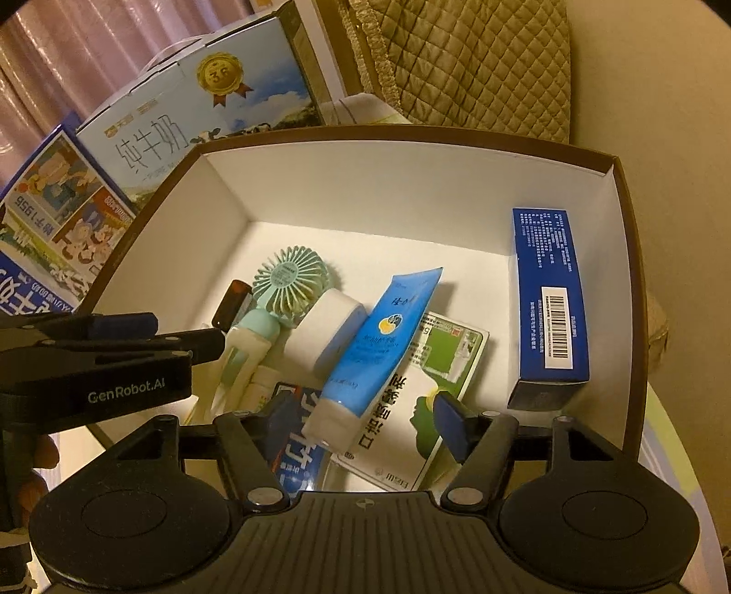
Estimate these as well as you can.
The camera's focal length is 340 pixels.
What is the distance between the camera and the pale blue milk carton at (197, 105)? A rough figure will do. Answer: 10 inches
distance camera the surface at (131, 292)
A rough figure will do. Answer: 10 inches
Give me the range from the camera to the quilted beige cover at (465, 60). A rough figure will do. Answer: 16 inches
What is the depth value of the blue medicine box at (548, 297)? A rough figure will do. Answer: 7 inches
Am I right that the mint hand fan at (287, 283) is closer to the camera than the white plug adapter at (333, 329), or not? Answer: No
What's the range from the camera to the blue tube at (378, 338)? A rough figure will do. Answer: 9 inches
